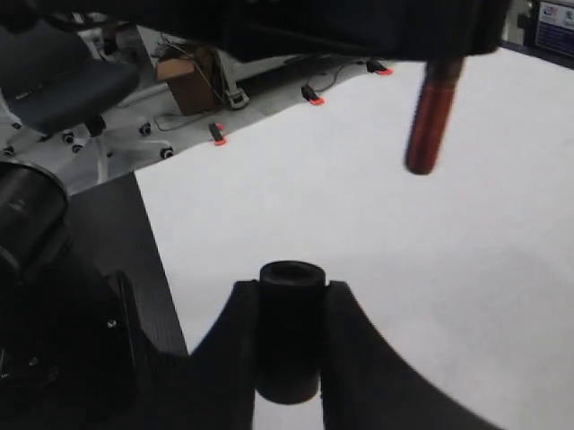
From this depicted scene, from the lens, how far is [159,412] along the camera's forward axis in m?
0.062

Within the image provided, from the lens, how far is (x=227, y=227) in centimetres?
49.0

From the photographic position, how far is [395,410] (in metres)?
0.065

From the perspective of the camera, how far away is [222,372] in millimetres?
74

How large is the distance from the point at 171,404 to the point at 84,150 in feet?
8.173

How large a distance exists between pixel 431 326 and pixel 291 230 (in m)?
0.174

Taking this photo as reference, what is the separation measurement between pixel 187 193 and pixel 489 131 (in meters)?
0.375

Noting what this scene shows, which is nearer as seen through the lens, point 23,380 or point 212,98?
point 23,380

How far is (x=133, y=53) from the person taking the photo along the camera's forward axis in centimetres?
308.2

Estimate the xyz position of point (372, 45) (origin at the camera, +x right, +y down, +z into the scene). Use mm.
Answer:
(21, -39, 115)

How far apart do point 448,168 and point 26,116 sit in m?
1.701

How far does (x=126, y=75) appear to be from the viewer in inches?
69.57

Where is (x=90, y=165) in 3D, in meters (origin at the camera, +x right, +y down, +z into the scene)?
(-0.990, -0.149, 2.178)

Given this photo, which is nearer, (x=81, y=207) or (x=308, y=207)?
(x=308, y=207)

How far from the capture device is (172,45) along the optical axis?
7.355 feet

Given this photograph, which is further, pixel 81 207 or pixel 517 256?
pixel 81 207

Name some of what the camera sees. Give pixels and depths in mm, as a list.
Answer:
- sleeve (291, 337): 104 mm

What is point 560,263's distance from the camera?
36.3 centimetres
